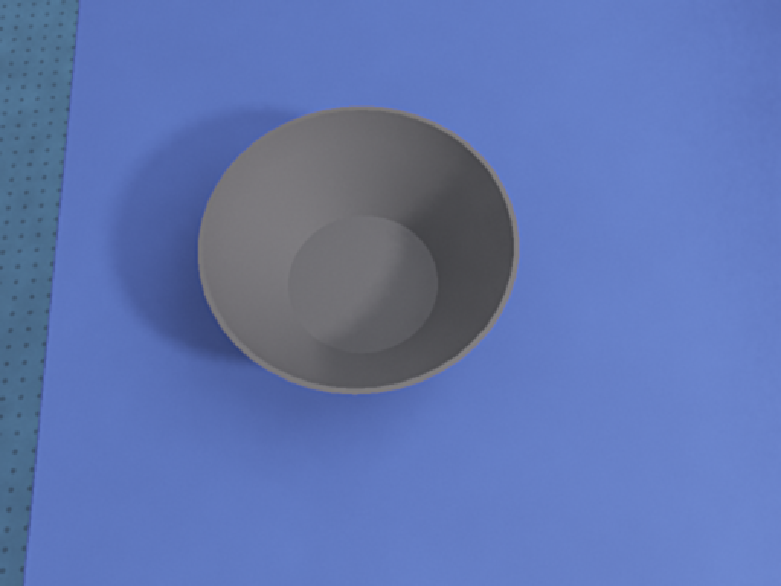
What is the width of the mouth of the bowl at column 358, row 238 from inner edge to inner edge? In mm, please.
164 mm
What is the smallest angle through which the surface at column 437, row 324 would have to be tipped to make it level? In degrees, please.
51 degrees
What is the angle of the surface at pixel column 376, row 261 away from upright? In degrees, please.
90 degrees
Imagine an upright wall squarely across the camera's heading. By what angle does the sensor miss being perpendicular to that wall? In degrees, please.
23 degrees
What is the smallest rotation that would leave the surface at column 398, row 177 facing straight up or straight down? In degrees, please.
54 degrees
